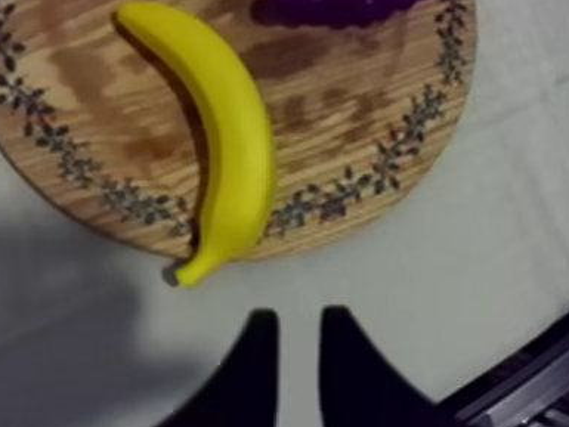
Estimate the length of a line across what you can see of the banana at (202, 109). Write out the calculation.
Physical size: about 13.8 cm
Edges: (180, 11), (236, 256)
Size in the image = sqrt((236 - 180)^2 + (256 - 11)^2) = 251 px
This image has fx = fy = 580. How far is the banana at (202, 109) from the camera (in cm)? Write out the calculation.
Depth = focal length * physical size / size in the image = 580 * 13.8 / 251 = 31.9 cm
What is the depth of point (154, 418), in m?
0.315
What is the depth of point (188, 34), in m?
0.293
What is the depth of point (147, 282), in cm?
31.8
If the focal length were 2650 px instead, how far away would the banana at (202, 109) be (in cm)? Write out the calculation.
Depth = focal length * physical size / size in the image = 2650 * 13.8 / 251 = 145.7 cm
